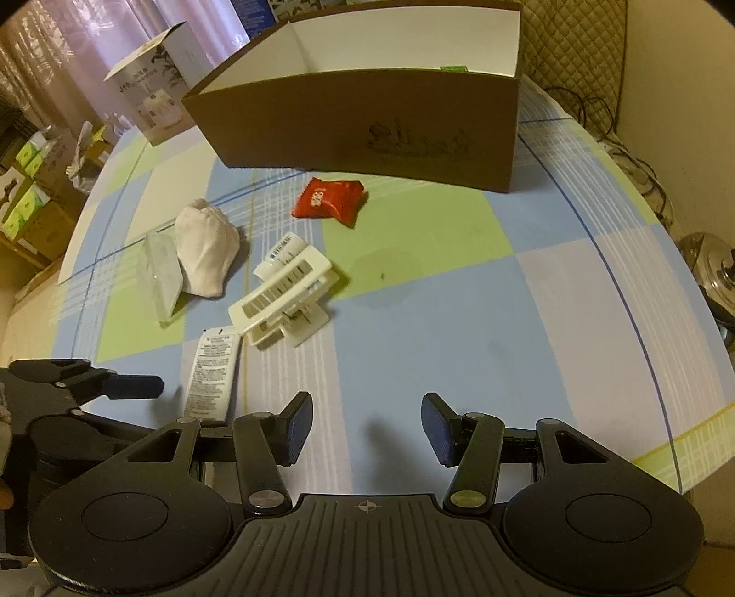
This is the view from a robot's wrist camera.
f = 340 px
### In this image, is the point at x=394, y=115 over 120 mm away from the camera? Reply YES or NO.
YES.

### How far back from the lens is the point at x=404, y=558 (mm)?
Roughly 43 mm.

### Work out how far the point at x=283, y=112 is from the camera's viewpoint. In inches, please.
About 11 in from the camera.

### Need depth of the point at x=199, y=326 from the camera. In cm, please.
Somewhere near 29 cm.

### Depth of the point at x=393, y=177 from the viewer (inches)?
12 in.

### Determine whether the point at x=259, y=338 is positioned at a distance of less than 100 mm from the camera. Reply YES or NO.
NO.

